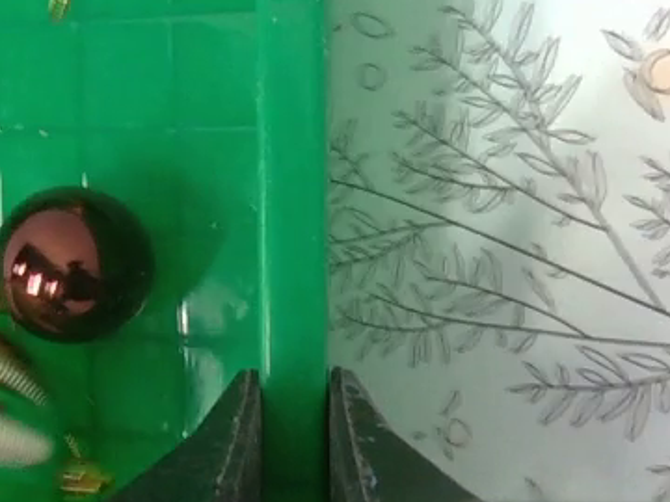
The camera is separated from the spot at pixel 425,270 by 6 in.
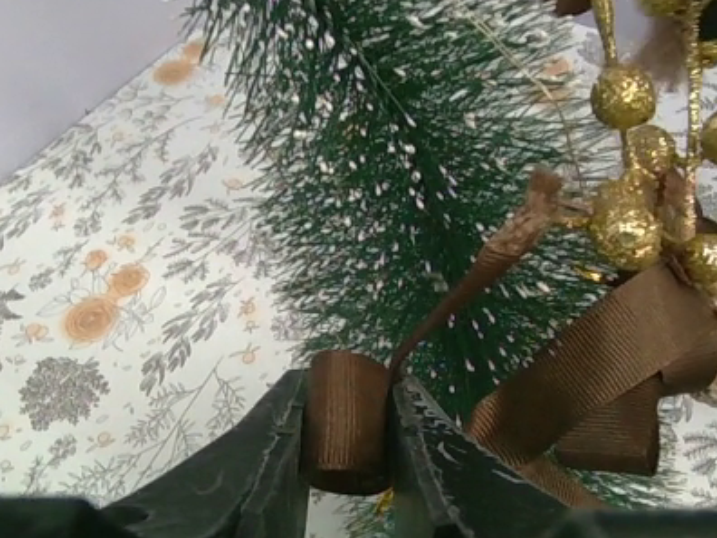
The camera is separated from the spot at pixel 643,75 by 6 in.
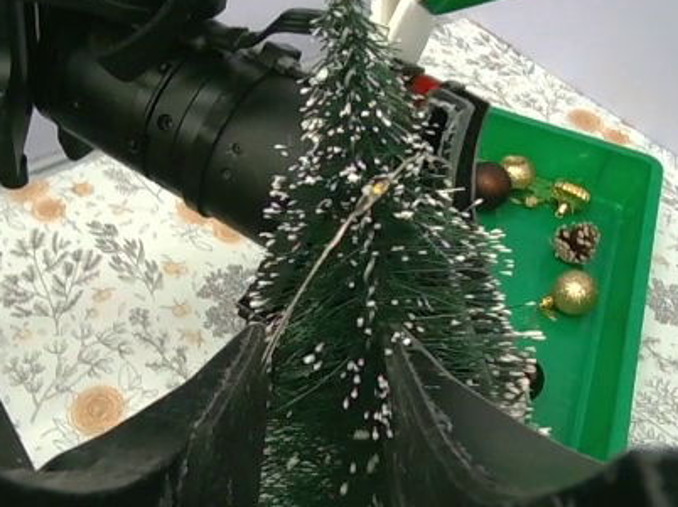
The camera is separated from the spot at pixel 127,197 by 25 in.
